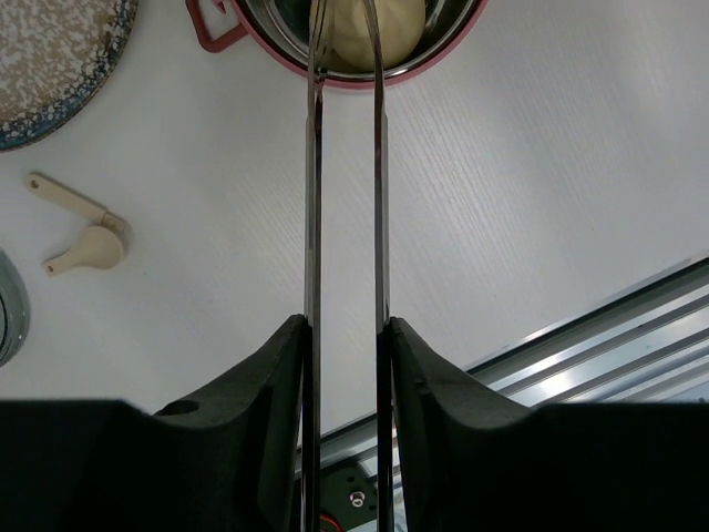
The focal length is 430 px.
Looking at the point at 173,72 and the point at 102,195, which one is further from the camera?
the point at 102,195

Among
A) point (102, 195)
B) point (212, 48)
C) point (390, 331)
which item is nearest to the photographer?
point (390, 331)

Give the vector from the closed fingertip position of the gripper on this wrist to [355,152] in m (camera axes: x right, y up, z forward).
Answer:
(0.001, 0.102, 0.153)

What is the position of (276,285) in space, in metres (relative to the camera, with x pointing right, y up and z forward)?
(-0.062, -0.012, 0.335)

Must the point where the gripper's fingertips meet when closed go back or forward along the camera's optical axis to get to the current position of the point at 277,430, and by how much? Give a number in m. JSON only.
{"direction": "back", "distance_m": 0.054}

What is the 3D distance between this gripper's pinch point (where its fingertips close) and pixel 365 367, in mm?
220

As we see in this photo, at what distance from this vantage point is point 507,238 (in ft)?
1.06

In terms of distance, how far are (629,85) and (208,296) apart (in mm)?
337

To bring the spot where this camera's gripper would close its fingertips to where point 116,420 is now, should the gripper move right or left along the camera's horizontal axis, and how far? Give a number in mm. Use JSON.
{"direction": "left", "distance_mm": 19}

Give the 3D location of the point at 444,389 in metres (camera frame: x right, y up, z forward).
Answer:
(0.017, -0.023, 0.083)

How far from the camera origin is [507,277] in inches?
13.12

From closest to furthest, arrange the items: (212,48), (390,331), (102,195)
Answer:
(390,331) < (212,48) < (102,195)

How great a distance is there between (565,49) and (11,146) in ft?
1.21

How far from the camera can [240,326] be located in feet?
1.14

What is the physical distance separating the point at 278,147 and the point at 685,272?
1.063 feet

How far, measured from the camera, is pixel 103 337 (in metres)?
0.35

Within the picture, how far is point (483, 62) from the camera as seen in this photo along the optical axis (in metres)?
0.28

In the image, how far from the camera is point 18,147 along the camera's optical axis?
27.9 cm

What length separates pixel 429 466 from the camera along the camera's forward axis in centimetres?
8.2

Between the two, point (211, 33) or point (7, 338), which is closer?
point (211, 33)

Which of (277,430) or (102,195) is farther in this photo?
(102,195)

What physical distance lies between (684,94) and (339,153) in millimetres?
237

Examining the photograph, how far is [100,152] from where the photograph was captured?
30.1 cm

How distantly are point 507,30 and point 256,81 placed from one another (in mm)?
167

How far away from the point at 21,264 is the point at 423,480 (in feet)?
1.20

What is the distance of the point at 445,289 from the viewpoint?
0.34 m

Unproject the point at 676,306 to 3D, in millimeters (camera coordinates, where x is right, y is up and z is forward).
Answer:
(256, -29, 341)
